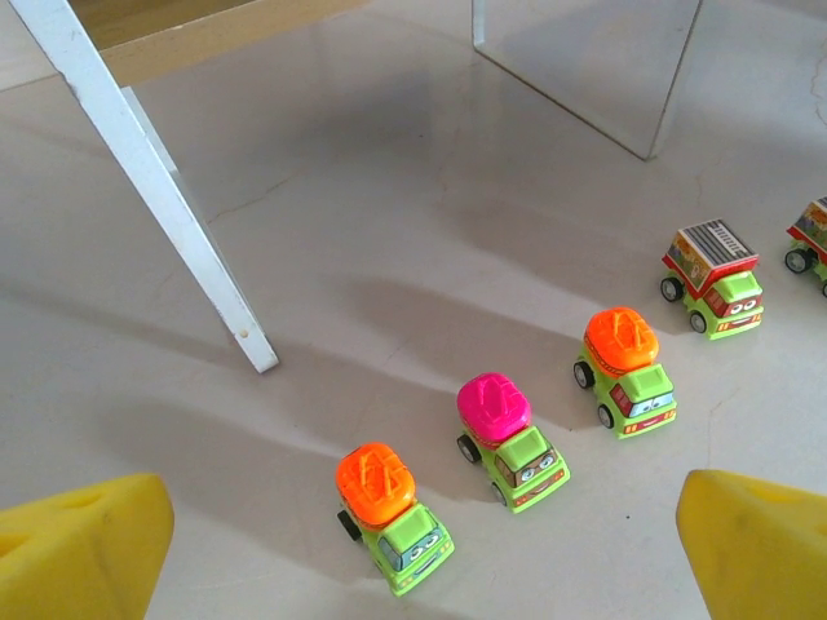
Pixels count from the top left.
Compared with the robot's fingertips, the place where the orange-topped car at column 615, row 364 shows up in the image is higher.
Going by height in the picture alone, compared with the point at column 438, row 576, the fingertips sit higher.
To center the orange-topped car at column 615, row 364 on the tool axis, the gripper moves 0.083 metres right and 0.042 metres down.
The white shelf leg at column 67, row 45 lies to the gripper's left.
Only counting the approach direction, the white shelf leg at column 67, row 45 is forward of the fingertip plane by 0.080 metres.
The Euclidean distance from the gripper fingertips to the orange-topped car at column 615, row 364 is 0.148 metres.
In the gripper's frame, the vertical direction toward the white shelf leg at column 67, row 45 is up.
